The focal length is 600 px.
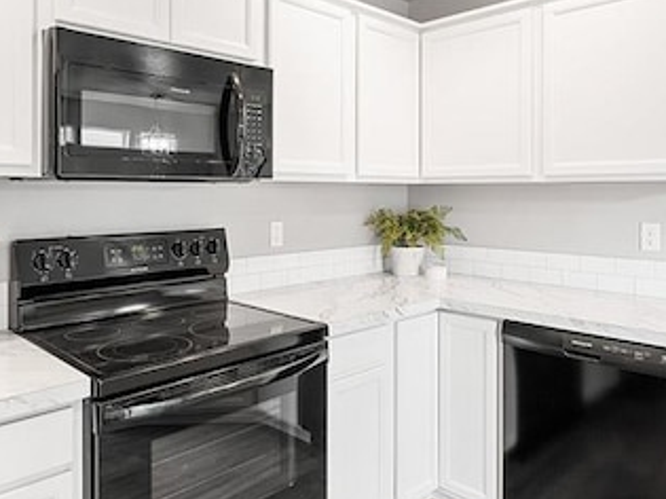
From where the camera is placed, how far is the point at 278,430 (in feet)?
6.48

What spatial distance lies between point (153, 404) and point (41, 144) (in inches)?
32.6

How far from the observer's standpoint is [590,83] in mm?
2491

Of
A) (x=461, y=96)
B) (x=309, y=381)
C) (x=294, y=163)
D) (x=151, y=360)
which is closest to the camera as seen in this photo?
(x=151, y=360)

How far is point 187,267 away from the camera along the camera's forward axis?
243cm

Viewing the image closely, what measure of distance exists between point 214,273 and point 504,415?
4.31 ft

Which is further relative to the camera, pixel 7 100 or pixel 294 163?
pixel 294 163

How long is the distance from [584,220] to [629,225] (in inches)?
7.9

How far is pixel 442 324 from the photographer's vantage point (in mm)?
2692

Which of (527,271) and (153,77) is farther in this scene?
(527,271)

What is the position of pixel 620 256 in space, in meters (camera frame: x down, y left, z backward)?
(0.02, -1.29, -2.77)

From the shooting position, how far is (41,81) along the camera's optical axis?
68.1 inches

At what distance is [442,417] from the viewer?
2723 mm

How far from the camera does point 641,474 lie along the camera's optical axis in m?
2.15

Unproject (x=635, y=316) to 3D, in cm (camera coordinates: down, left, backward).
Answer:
(24, -111, -229)

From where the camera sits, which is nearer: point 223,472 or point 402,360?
point 223,472

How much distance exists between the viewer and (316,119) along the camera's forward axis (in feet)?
8.41

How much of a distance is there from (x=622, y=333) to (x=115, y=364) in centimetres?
167

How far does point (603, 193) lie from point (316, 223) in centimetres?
136

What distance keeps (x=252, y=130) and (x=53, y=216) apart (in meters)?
0.77

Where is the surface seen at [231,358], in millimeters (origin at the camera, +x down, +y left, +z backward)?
(314, 301, -1797)

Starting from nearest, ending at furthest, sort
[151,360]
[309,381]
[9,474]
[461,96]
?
1. [9,474]
2. [151,360]
3. [309,381]
4. [461,96]

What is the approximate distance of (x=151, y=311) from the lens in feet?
7.45
